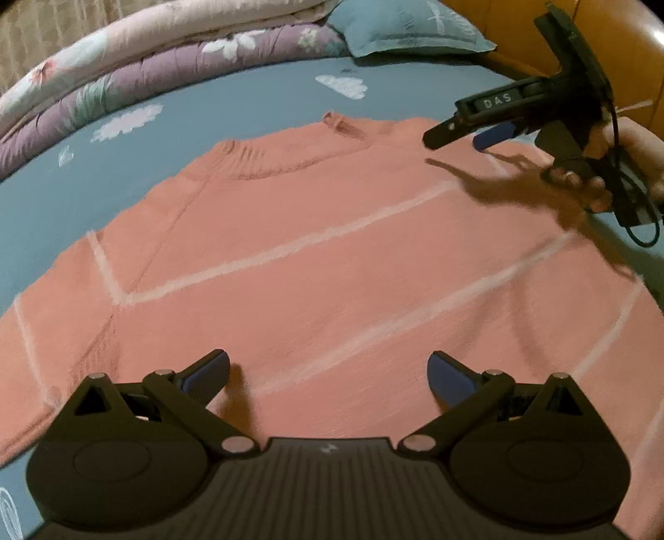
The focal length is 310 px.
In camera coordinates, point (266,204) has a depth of 9.4 inches.
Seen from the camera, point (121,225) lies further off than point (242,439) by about 6.8 inches.
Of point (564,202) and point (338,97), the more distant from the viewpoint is point (338,97).
